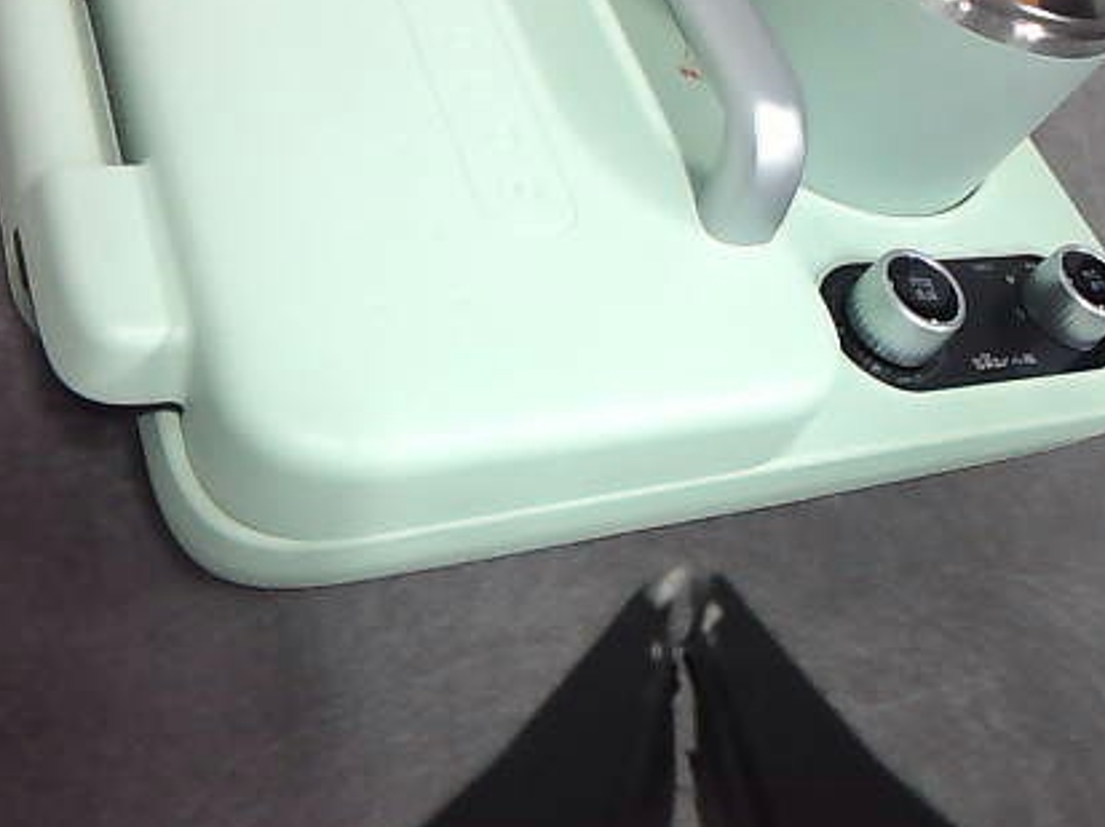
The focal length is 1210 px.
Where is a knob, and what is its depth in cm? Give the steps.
Position in the image: (905, 301)
Edge pixels: (868, 268), (943, 344)
Size in pixels = sqrt((943 - 868)^2 + (344 - 268)^2) = 107 px
True size ≈ 3.3 cm
Depth = focal length * true size / size in pixels = 1210 * 3.3 / 107 = 37.3 cm
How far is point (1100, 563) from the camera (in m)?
0.455
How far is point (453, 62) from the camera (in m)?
0.327
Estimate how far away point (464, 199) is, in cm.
29.8
